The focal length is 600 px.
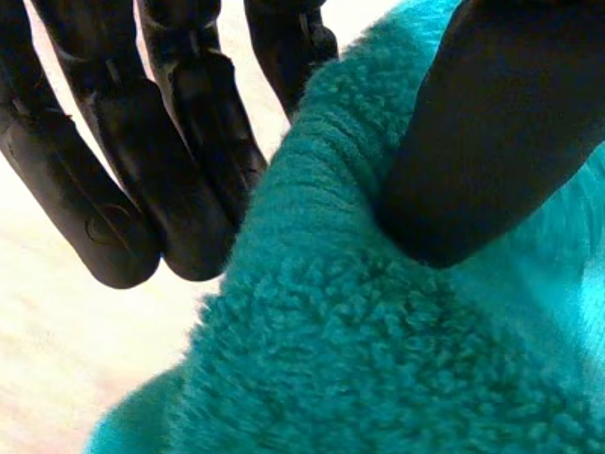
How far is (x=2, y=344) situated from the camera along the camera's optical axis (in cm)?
52.7

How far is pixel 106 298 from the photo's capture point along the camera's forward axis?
22.61 inches

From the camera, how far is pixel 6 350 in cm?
52.8

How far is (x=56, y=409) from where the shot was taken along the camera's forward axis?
1.798 feet

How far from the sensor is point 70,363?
1.822 ft

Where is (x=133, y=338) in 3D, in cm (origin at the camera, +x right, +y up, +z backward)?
(-17.2, -11.3, -58.7)

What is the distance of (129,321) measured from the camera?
585 mm

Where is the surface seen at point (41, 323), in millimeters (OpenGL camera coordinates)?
(-249, -91, -544)

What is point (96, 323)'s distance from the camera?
568 mm

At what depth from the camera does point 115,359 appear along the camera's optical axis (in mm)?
577

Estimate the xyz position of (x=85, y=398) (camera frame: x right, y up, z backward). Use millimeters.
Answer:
(-215, -169, -562)

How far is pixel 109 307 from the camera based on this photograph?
1.888 feet

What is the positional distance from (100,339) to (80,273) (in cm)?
6.9
